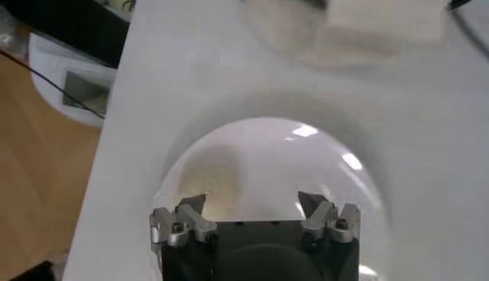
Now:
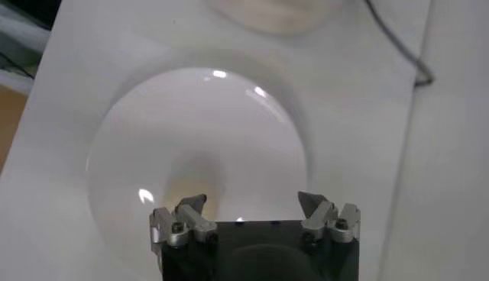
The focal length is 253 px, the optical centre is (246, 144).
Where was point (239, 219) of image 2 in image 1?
hidden
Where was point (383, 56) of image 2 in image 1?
[475, 81]
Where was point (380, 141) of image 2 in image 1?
[476, 186]
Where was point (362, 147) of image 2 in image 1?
[452, 194]
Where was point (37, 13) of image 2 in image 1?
[100, 54]
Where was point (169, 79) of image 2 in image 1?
[227, 132]
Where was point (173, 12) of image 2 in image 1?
[226, 57]
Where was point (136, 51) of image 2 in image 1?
[191, 102]
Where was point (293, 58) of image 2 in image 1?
[361, 94]
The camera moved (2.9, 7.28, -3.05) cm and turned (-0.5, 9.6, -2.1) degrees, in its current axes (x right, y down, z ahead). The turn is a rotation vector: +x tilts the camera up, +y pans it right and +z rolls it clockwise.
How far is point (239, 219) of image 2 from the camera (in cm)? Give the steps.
Same point in image 1: hidden, so can't triangulate
Depth ~ 38.7 cm
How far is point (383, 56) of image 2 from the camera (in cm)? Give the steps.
Same point in image 1: (475, 81)
Lens distortion: small
Without the rotation = (475, 81) rotated by (0.5, -9.6, 2.1) degrees = (410, 93)
Shift in y = 93 - 56 = 37 px
Pixels from centre = 93 - 144 = -51 px
Depth = (focal length * move down - pixels from centre * move ahead) / shift = (253 * 7.28 - (-51) * (-3.05)) / 37 = (1841.84 - 155.55) / 37 = 1686.29 / 37 = 45.6 cm
